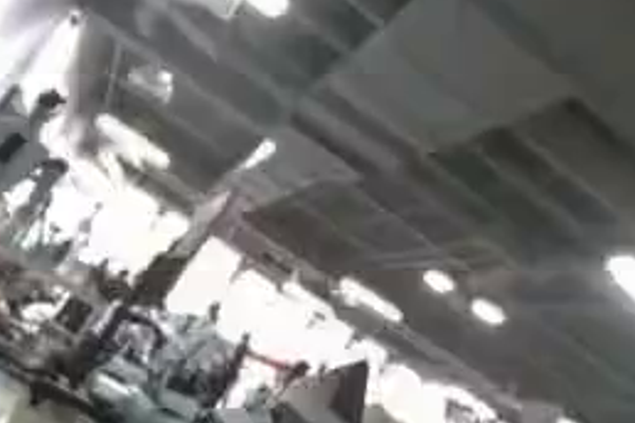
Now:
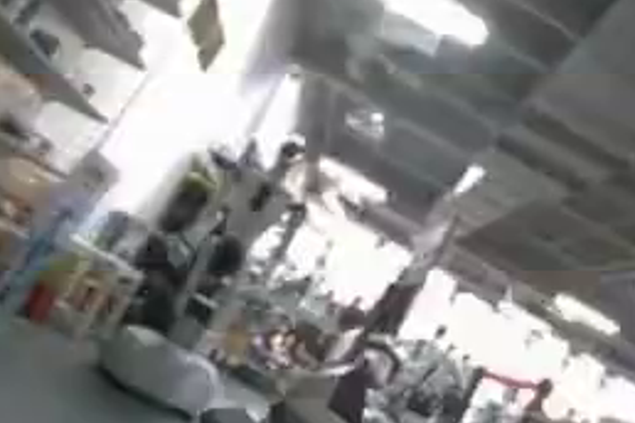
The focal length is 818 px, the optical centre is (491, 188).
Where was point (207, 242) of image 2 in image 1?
out of view
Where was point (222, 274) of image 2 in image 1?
out of view
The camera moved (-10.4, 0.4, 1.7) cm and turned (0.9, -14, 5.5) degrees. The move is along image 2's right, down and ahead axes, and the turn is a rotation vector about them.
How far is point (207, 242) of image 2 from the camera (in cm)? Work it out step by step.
In image 1: out of view, so can't triangulate
Depth by eye ≈ 507.9 cm
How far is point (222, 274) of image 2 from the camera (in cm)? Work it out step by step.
In image 1: out of view, so can't triangulate
Depth by eye ≈ 516.7 cm
